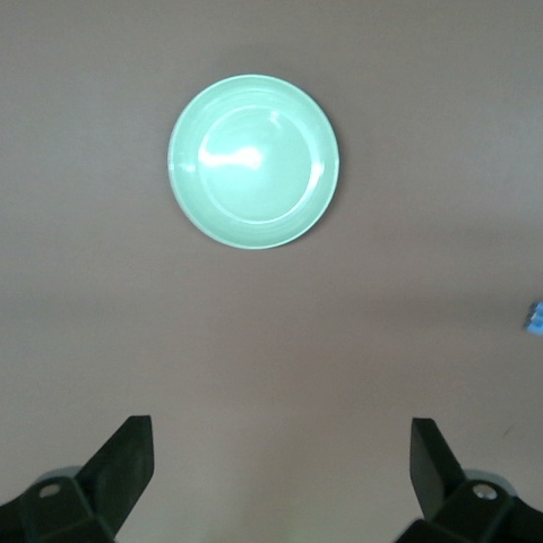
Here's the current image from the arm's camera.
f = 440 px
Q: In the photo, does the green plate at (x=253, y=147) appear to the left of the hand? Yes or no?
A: yes
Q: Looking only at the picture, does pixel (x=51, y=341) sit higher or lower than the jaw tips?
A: higher
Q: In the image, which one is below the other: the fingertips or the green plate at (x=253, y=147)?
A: the fingertips
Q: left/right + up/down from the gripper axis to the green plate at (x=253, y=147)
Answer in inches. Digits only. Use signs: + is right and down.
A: [-2.2, -7.3]
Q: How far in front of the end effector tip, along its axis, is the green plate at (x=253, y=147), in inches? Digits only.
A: 15.1
